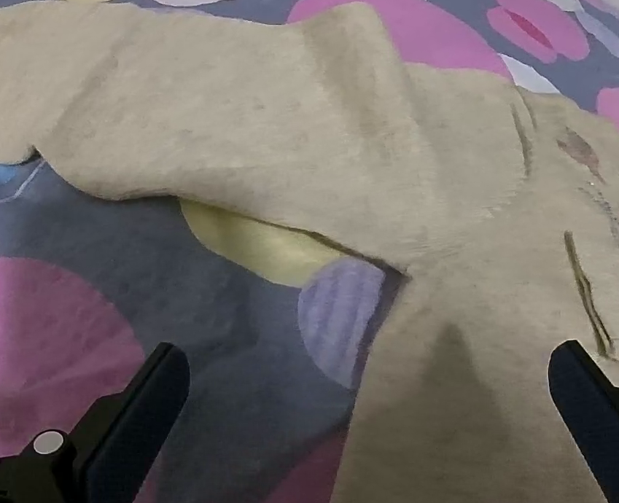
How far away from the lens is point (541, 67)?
0.316 m

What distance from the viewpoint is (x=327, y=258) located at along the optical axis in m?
0.162

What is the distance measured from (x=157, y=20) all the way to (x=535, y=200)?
0.233m

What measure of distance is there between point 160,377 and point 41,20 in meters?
0.232

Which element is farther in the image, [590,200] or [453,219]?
[590,200]

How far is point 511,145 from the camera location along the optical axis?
0.230m

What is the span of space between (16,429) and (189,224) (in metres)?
0.094

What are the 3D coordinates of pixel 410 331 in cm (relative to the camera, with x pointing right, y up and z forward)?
(3.3, -2.7, 14.5)

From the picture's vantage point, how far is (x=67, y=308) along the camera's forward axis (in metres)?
0.129

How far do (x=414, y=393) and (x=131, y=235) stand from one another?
0.109 meters

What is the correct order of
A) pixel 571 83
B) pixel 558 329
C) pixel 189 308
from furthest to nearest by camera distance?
pixel 571 83, pixel 558 329, pixel 189 308

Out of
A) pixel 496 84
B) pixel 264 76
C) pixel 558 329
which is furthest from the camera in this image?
pixel 496 84

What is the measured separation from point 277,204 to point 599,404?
12.9cm

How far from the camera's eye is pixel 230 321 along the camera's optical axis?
139mm

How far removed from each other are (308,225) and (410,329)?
5.3cm

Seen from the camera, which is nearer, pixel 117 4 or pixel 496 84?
pixel 117 4

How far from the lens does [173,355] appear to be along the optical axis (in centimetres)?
10.5

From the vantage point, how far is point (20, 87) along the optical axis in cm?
17.6

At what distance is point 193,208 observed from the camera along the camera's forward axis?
162 mm

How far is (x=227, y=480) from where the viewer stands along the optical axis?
11.1cm

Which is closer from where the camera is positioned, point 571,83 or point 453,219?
point 453,219

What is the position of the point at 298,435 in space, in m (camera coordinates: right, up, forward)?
(-0.004, -0.053, 0.122)

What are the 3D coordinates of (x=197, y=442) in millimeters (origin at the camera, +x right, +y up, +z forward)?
(-32, -54, 115)
